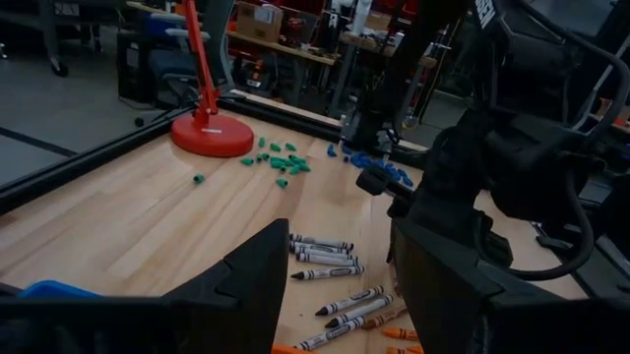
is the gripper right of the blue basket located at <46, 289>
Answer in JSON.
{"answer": true}
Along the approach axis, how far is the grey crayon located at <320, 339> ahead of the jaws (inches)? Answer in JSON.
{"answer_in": 5.0}
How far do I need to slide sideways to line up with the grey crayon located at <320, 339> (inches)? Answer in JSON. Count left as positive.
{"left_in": 0.3}
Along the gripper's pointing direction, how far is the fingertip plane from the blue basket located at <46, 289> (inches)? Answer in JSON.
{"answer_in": 2.9}
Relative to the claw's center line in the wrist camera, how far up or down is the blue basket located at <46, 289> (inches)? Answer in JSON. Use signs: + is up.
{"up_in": -3.3}
